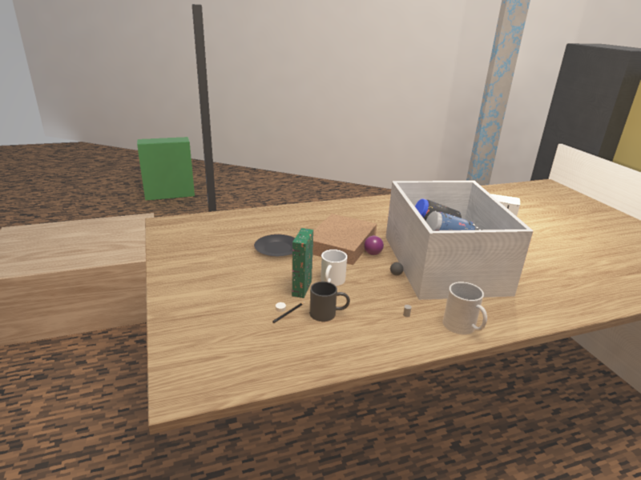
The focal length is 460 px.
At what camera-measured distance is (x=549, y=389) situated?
202.6 centimetres

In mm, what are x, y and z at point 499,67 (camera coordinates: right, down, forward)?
(944, -911, 2421)

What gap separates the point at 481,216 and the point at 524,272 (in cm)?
23.1

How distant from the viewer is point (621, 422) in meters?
1.88

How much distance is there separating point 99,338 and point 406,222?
63.73 inches

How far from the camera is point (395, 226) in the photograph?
1.57 m

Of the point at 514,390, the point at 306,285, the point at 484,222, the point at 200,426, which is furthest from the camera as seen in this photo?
the point at 514,390

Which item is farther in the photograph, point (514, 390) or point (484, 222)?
point (514, 390)

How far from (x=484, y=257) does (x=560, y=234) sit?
673 millimetres

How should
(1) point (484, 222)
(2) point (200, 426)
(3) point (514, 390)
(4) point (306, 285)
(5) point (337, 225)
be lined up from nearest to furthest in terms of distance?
(4) point (306, 285)
(1) point (484, 222)
(5) point (337, 225)
(2) point (200, 426)
(3) point (514, 390)

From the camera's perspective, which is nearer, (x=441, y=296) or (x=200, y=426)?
(x=441, y=296)

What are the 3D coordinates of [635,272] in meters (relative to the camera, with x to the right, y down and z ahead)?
(1.058, 0.109, 1.540)

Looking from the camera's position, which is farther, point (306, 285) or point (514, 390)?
point (514, 390)

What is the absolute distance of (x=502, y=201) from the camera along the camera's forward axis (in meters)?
1.59

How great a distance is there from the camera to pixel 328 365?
3.576 ft

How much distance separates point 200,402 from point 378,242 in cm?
79.4

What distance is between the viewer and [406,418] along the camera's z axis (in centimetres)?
185.0

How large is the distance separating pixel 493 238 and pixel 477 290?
0.537 feet

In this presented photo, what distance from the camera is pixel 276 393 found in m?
1.01

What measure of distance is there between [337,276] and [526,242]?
0.55 metres

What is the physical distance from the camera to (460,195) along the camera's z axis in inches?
64.59

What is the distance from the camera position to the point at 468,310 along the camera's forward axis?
1174 mm

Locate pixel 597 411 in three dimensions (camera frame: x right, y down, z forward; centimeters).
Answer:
(116.0, 72.0, 192.3)
